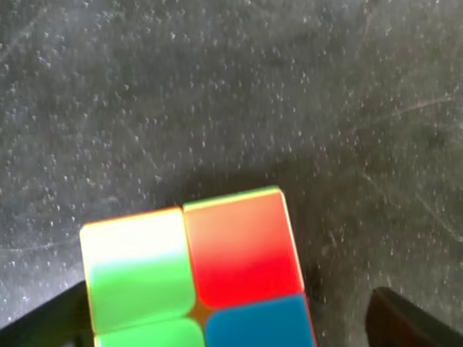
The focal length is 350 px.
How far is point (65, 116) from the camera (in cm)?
14.0
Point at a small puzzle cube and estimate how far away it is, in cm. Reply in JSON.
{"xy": [197, 301], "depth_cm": 8.4}
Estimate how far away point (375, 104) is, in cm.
14.3
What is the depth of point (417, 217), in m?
0.136
